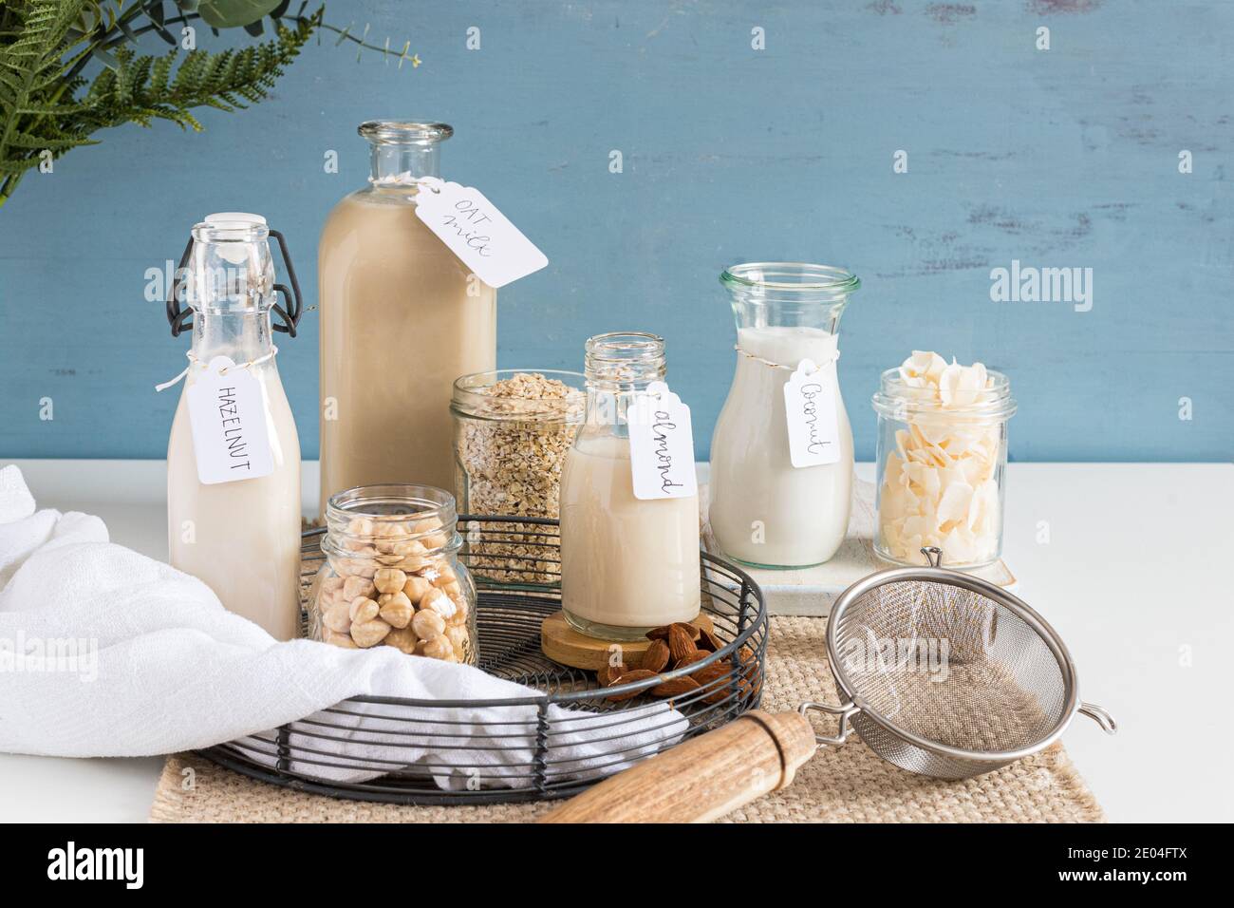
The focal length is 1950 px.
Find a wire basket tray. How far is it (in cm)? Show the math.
Location: (514, 722)
Edges: (214, 761), (766, 628)
Size in the image = sqrt((766 - 214)^2 + (761 - 628)^2) = 568 px
Real size ≈ 21.1 cm
Depth = focal length * real size / size in the image = 1950 * 21.1 / 568 = 72.4 cm
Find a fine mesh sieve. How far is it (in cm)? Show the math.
Location: (946, 672)
Edges: (828, 635), (1114, 727)
Size in the image = sqrt((1114 - 828)^2 + (727 - 635)^2) = 300 px
Real size ≈ 12.2 cm
Depth = focal length * real size / size in the image = 1950 * 12.2 / 300 = 79.3 cm
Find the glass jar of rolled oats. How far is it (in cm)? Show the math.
Location: (514, 466)
Edges: (510, 582), (519, 369)
Size in the image = sqrt((519 - 510)^2 + (582 - 369)^2) = 213 px
Real size ≈ 9.8 cm
Depth = focal length * real size / size in the image = 1950 * 9.8 / 213 = 89.7 cm
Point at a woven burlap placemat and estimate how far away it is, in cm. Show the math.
Location: (794, 803)
Edges: (158, 796), (1069, 766)
Size in the image = sqrt((1069 - 158)^2 + (796 - 766)^2) = 911 px
Real size ≈ 33.7 cm
Depth = focal length * real size / size in the image = 1950 * 33.7 / 911 = 72.1 cm
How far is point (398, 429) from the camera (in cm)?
93.7
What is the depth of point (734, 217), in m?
1.123
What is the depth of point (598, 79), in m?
1.098
